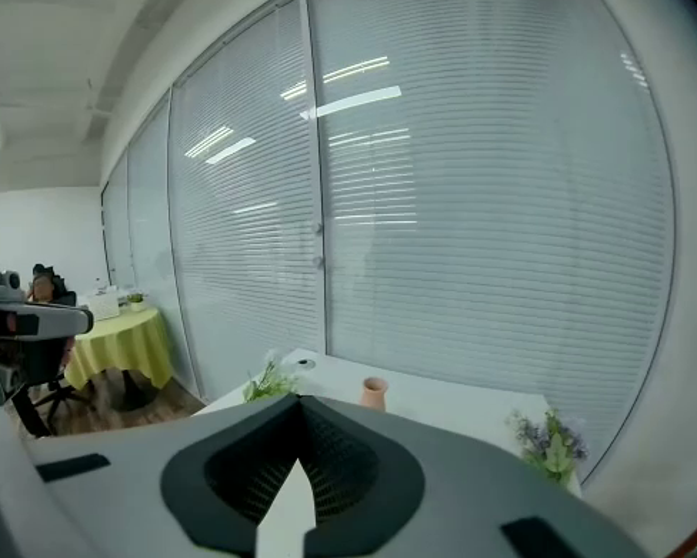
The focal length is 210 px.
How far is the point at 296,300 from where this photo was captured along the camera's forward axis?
754 millimetres

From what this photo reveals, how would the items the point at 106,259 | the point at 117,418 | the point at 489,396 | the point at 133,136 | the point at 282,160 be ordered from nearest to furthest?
1. the point at 489,396
2. the point at 282,160
3. the point at 117,418
4. the point at 133,136
5. the point at 106,259

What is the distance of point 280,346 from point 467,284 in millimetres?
697

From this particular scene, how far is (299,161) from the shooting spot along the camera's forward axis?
66.8 centimetres

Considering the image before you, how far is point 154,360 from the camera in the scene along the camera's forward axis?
3.535ft

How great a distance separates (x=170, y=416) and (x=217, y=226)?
144.5 centimetres

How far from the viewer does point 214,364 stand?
1.079 metres

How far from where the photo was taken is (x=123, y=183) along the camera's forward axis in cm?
145.1

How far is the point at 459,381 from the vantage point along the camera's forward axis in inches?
22.70

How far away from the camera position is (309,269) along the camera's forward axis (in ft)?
2.342

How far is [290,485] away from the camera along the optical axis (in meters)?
0.271

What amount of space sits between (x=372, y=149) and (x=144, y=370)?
178.7 cm

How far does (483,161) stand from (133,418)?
7.669 feet

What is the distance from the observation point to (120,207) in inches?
60.94

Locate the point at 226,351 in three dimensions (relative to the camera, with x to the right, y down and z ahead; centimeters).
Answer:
(-65.0, 39.4, 99.9)

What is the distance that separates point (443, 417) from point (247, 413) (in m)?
0.532

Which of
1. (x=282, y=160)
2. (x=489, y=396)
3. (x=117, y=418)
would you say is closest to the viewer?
(x=489, y=396)

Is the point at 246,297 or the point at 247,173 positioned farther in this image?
the point at 246,297

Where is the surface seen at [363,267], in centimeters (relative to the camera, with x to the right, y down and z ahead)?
(4.5, -3.4, 65.0)

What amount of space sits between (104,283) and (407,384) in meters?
4.587

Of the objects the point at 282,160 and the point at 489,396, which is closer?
the point at 489,396

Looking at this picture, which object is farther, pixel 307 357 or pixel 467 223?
pixel 307 357

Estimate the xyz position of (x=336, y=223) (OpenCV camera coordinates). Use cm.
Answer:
(-3.5, -17.2, 66.1)
